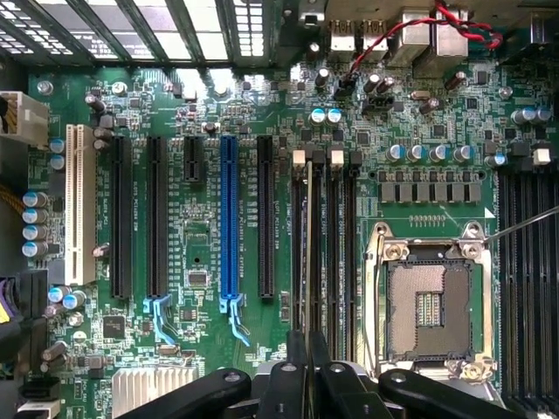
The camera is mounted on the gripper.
Question: If you measured straight from the point at [484, 239] to the CPU socket at [428, 301] with a ruler, what would you get (centimetres)? Leave out the unit.
Answer: 5.0

Question: Tell me the distance from the camera to the CPU socket at [428, 301]. Give it in centimetres. Leave out the unit.
Answer: 20.2

Question: What depth would a depth sensor at the camera report for the point at [533, 65] (centimetres)? Leave out the unit.
Answer: 20.8

Question: The point at [310, 29] from the point at [533, 65], distance (centimetres)? Leave out the unit.
Answer: 14.0

